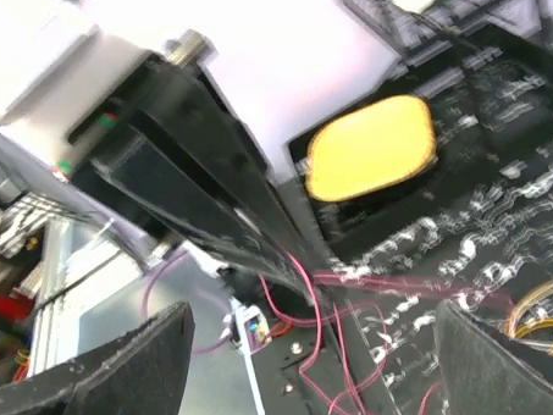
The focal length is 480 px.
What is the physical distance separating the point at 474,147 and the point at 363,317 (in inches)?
12.15

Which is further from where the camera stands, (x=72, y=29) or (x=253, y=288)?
(x=253, y=288)

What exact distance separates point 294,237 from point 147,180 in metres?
0.068

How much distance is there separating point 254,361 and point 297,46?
49.7cm

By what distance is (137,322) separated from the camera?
86.1 centimetres

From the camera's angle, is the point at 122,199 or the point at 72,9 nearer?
the point at 72,9

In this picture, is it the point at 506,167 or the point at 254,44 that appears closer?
the point at 506,167

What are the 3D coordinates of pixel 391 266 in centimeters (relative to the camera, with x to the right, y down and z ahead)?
(15.9, 8.2, 65.0)

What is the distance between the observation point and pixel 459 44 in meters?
0.802

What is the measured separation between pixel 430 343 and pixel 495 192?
233mm

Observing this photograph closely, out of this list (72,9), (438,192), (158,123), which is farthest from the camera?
(438,192)

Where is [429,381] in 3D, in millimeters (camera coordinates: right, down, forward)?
(176, 200, 524)

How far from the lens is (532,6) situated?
2.619 ft

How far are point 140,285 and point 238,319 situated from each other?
0.276 meters

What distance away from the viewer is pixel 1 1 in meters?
0.141

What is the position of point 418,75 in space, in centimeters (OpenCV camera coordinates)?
(24.5, -22.8, 82.6)

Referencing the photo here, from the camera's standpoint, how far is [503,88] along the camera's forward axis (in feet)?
2.434

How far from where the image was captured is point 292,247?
0.708ft

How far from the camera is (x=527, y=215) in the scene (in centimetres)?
58.6

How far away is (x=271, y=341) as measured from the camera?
674mm

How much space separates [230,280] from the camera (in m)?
0.595

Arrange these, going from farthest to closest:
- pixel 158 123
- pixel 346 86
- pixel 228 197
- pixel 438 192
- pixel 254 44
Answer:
pixel 346 86 → pixel 254 44 → pixel 438 192 → pixel 228 197 → pixel 158 123

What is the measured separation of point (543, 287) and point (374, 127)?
0.369m
